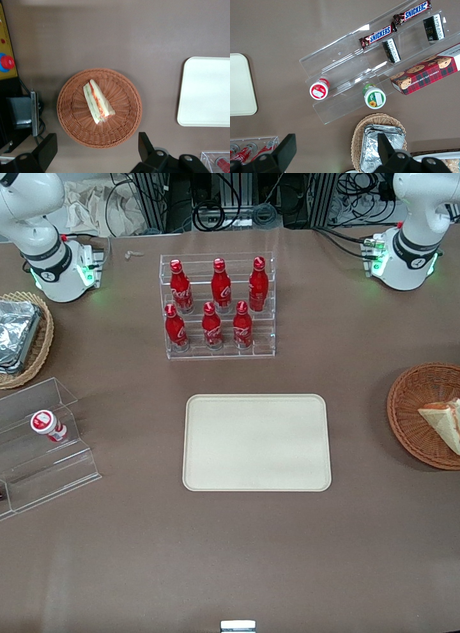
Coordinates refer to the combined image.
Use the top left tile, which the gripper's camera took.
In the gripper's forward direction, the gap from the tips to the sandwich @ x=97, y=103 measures 261 millimeters.
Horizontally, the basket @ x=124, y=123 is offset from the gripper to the right.
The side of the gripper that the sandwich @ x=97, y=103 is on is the left.
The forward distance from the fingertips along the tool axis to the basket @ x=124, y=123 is 352 millimeters.
